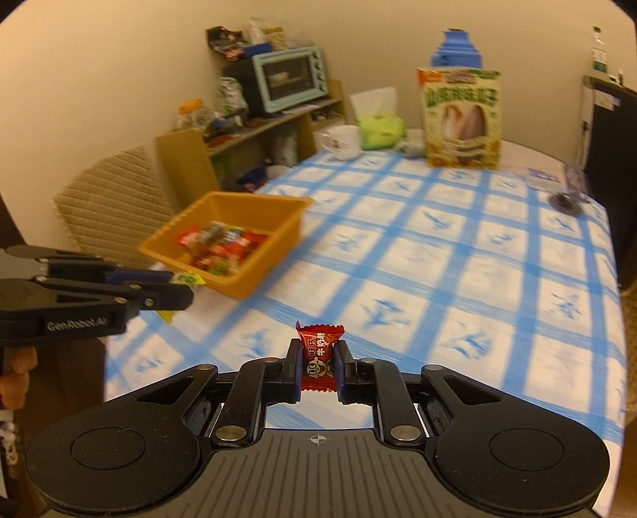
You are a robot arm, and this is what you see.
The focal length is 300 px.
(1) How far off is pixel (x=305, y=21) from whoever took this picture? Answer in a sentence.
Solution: Pixel (x=305, y=21) is at a depth of 114cm.
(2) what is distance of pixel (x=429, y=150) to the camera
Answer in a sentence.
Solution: Seen from the camera, pixel (x=429, y=150) lies at a depth of 62cm.
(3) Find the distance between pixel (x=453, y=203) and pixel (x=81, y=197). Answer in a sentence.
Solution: The distance from pixel (x=453, y=203) to pixel (x=81, y=197) is 113cm.
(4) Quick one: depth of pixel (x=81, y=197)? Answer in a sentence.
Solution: Pixel (x=81, y=197) sits 78cm from the camera.
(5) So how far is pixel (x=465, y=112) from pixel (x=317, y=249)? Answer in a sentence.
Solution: In the real scene, pixel (x=465, y=112) and pixel (x=317, y=249) are separated by 46cm, point to point.
